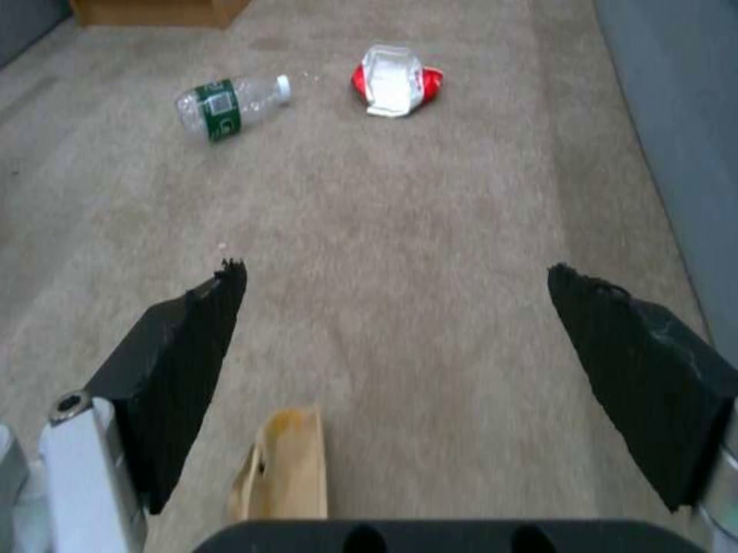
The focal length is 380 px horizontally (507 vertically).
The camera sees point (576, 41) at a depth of 71.5 cm.
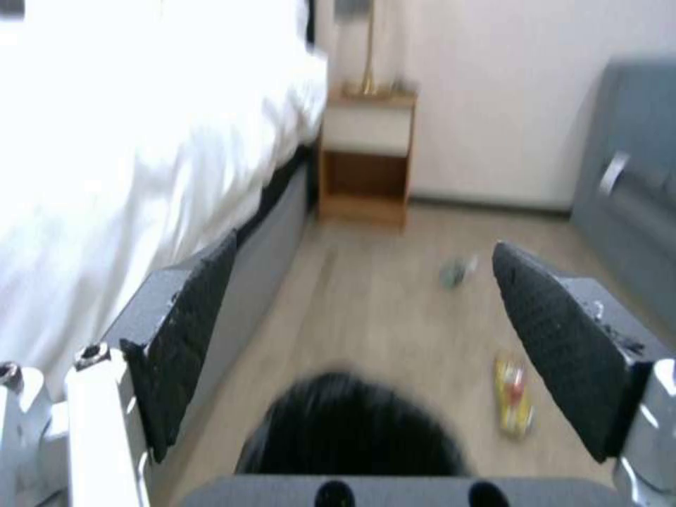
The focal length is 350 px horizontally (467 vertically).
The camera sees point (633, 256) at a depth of 120.1 cm.
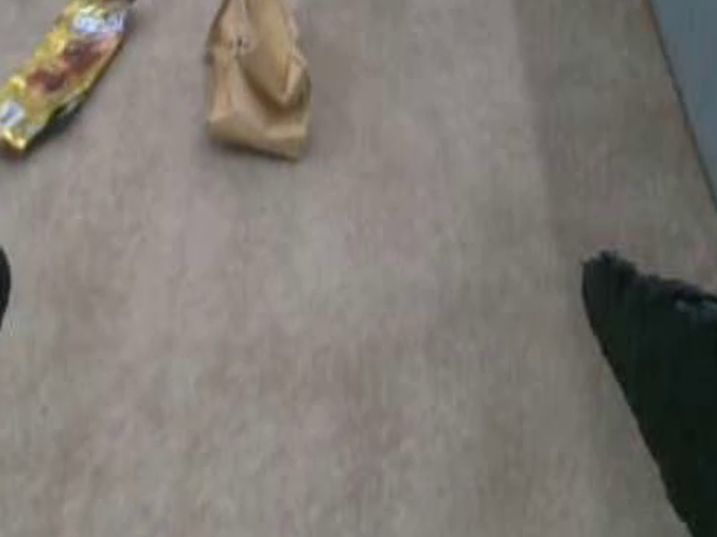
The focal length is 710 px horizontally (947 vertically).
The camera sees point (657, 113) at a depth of 62.4 cm.
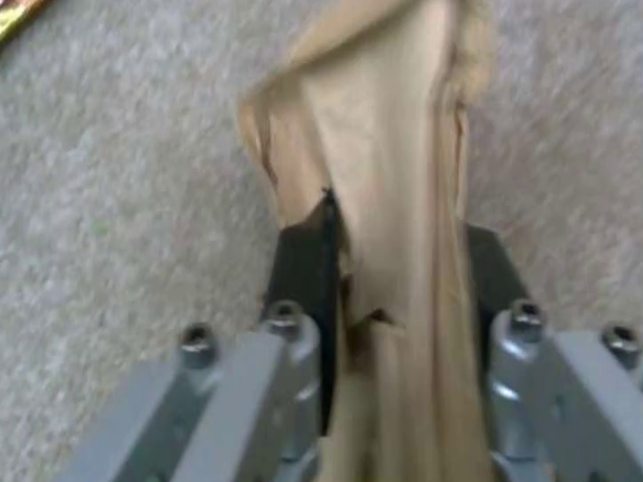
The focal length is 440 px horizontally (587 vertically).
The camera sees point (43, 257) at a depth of 15.8 cm.
